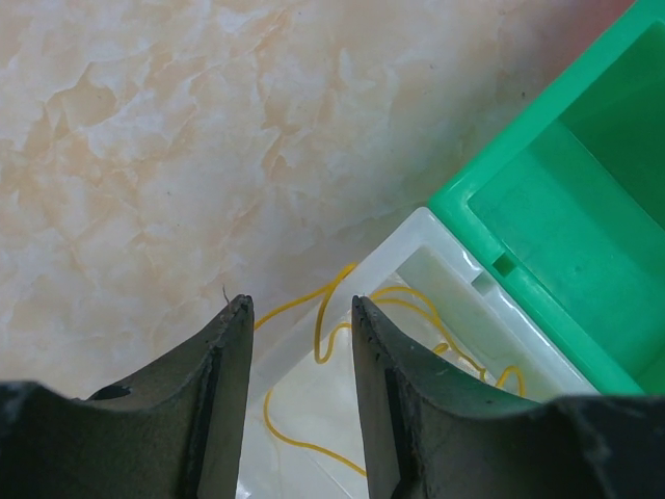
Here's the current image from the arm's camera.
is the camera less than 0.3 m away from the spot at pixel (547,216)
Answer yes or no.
yes

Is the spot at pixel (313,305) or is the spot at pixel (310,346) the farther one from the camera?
The farther one is the spot at pixel (313,305).

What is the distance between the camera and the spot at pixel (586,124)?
Looks like 0.236 m.

